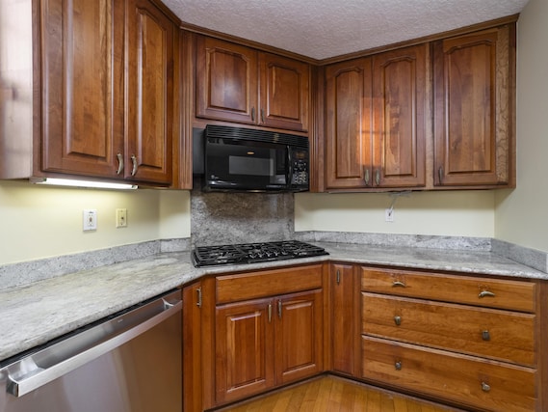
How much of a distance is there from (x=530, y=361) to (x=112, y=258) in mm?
2272

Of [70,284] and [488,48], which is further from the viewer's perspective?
[488,48]

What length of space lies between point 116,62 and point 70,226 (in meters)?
0.80

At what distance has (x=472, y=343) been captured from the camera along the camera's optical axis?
64.9 inches

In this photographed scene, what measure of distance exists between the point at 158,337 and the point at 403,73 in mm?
2163

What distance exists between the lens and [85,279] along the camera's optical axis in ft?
4.50

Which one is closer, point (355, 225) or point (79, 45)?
point (79, 45)

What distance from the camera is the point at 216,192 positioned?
228cm

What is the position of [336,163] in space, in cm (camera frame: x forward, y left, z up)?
(231, -48, 32)

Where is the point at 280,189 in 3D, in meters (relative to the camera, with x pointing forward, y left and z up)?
(2.12, -0.05, 0.11)

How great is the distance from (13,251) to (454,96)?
2.49 metres

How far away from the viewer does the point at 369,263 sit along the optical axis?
1.91 m

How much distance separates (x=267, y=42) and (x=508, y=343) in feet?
7.56

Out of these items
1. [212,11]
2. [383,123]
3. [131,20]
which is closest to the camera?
[131,20]

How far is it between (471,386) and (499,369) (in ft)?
0.59

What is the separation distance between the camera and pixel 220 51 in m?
1.98

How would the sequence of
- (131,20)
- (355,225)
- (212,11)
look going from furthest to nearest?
(355,225)
(212,11)
(131,20)

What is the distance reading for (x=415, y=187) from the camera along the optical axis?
6.71 ft

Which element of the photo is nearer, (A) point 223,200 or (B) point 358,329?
(B) point 358,329

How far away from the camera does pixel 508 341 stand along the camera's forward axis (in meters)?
1.57

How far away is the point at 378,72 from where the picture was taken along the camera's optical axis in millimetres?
2154

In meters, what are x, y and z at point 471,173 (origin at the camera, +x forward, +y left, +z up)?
(1.88, -1.24, 0.21)

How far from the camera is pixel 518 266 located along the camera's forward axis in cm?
164
